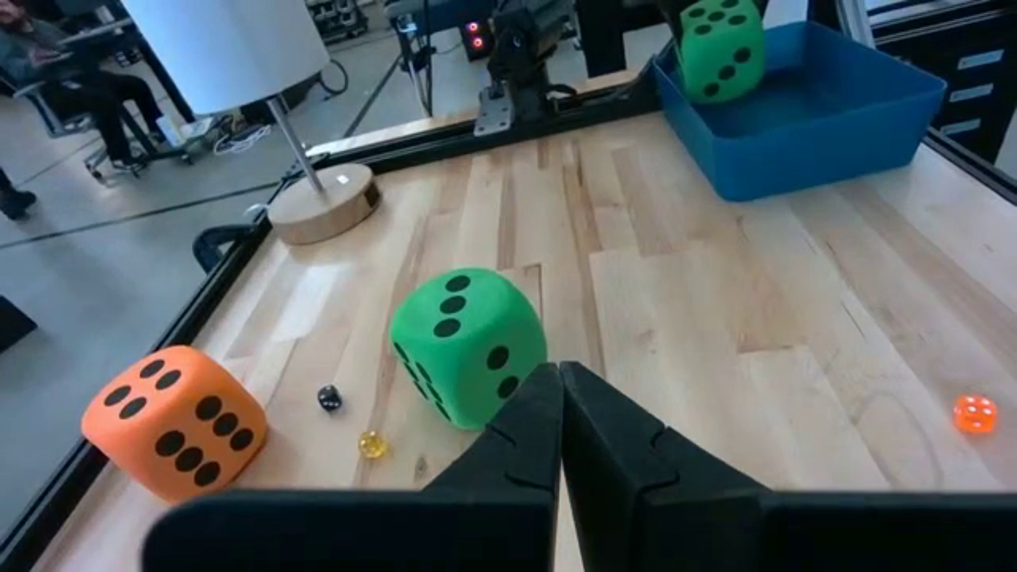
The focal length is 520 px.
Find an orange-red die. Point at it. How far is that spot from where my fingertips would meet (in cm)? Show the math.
Where the fingertips would meet: pixel (560, 380), depth ≈ 11.0 cm
Orange-red die: pixel (172, 420), depth ≈ 32.3 cm
Forward = object depth − fingertip depth = 32.3 − 11.0 = 21.3 cm
Right of the fingertips ≈ -22.6 cm
Down from the fingertips ≈ 6.3 cm
Straight-line distance = √(forward² + right² + down²) = √(21.3² + (-22.6)² + 6.3²) = 31.7 cm
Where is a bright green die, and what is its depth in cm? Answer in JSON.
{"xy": [464, 345], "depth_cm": 30.2}
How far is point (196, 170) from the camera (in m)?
3.85
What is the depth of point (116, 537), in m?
0.35
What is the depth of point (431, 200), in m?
0.62
